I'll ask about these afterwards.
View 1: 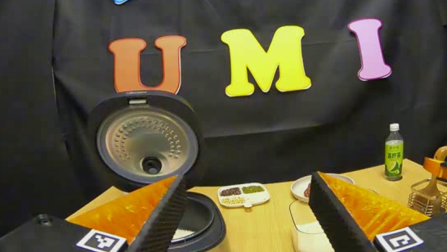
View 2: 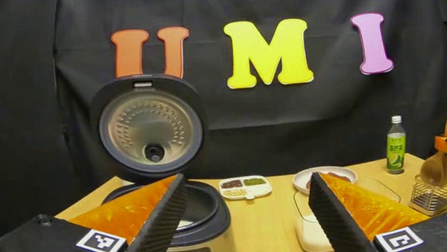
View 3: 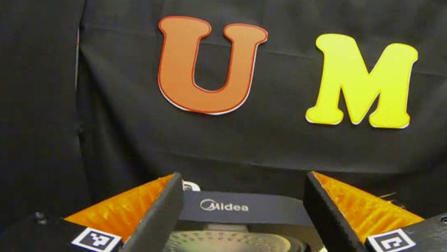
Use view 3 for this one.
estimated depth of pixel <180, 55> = 73.0 cm
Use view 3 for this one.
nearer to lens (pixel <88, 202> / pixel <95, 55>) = pixel <95, 55>
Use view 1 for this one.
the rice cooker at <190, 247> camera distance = 36.0 cm
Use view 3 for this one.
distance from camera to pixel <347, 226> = 9.4 cm
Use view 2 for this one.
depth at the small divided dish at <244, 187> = 81.9 cm
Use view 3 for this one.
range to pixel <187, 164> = 80.8 cm
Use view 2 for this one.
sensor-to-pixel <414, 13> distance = 86.4 cm
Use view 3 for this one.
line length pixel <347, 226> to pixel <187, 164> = 73.7 cm
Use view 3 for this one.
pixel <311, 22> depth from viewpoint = 66.5 cm
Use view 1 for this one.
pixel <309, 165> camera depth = 105.2 cm
